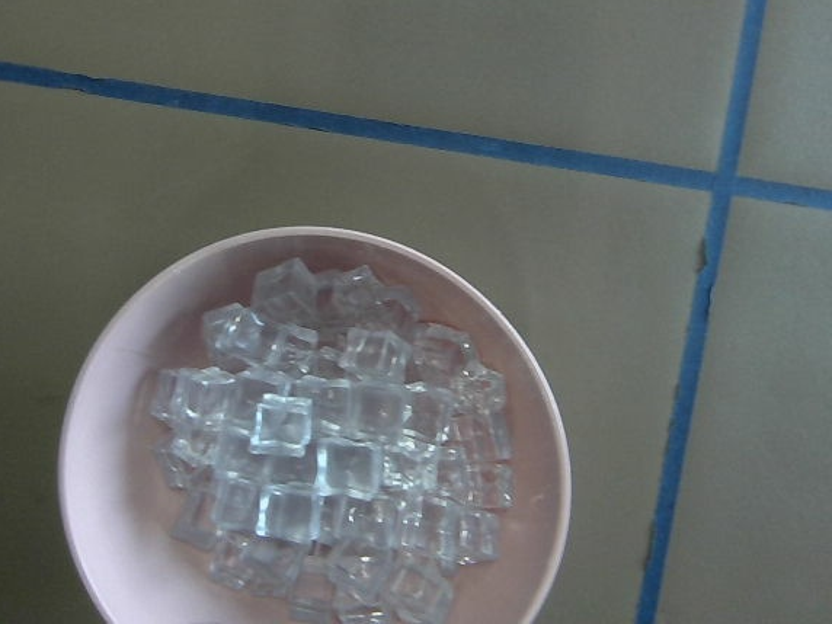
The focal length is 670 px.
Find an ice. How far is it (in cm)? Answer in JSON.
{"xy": [290, 508], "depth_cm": 29.4}
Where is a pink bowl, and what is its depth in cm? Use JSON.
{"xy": [141, 576], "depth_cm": 29.5}
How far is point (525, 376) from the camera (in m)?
0.27
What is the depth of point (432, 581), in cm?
30.1
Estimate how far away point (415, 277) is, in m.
0.29
